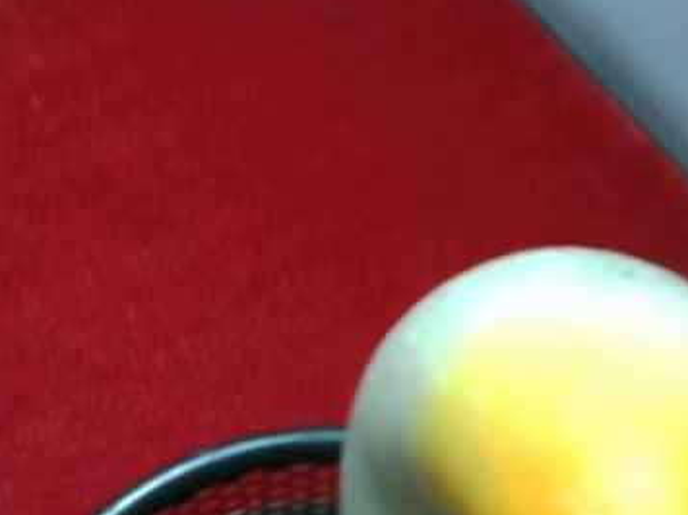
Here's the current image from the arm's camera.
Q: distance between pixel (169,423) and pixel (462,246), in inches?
3.2
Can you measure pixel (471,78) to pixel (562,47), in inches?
1.2
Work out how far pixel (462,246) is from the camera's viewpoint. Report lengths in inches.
11.1
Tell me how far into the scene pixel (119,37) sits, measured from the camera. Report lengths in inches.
12.1
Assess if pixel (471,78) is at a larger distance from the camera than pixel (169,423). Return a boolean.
True
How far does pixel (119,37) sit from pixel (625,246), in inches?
5.4
